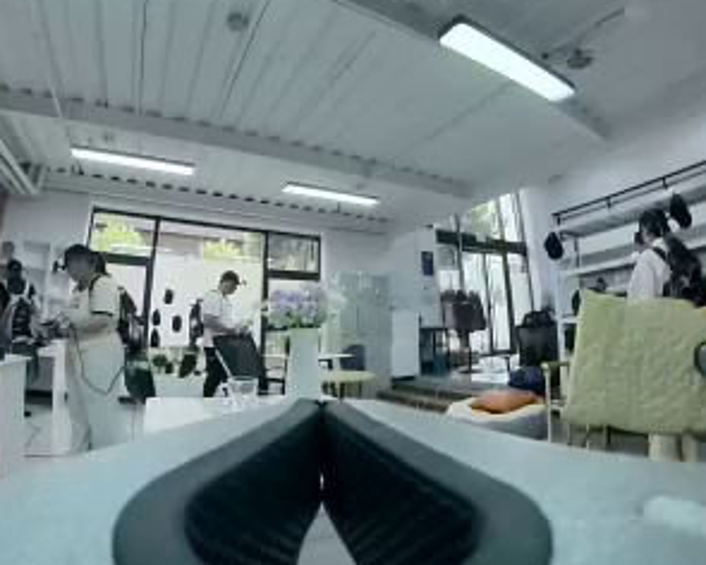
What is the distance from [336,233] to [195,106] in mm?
3051

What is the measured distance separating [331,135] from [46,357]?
434.1 centimetres

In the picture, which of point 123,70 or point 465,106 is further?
point 465,106

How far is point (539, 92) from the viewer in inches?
87.56

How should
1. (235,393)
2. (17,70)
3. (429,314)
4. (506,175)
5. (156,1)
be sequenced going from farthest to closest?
1. (429,314)
2. (506,175)
3. (17,70)
4. (156,1)
5. (235,393)

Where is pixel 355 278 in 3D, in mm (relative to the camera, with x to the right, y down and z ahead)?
(40, -50, 5540)

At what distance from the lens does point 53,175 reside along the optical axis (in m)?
3.719

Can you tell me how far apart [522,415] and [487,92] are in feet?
9.226

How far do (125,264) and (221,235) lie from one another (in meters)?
1.427

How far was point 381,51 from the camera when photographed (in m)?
2.289

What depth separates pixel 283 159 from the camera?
3.542 meters

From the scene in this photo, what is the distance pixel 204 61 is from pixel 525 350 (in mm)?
4260

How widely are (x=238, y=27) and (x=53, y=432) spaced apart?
368.6cm

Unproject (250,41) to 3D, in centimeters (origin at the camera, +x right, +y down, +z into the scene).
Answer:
(-70.6, -167.2, 211.1)

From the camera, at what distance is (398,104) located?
116.23 inches

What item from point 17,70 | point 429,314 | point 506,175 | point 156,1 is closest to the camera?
point 156,1

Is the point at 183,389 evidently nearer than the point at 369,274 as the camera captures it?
Yes

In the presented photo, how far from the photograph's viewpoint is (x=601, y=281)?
3441 millimetres

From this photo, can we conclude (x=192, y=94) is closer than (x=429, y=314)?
Yes

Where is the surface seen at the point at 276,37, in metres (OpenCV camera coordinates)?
(-0.510, -1.680, 2.093)

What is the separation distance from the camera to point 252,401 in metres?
0.944

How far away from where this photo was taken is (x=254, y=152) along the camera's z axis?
11.079 feet

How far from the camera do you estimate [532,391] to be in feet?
11.377
